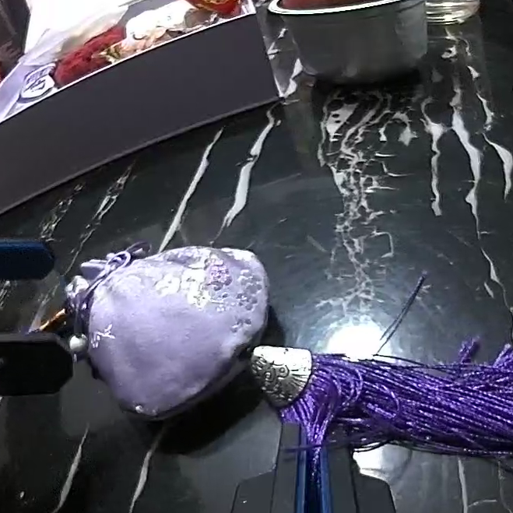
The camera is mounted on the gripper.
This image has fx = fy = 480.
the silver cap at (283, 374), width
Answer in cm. roughly 1.7 centimeters
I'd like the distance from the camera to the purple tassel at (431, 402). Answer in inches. roughly 5.0 inches
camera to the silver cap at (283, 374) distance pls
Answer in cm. roughly 13.6 centimeters
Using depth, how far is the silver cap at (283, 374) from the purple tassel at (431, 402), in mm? roughly 42 millimeters
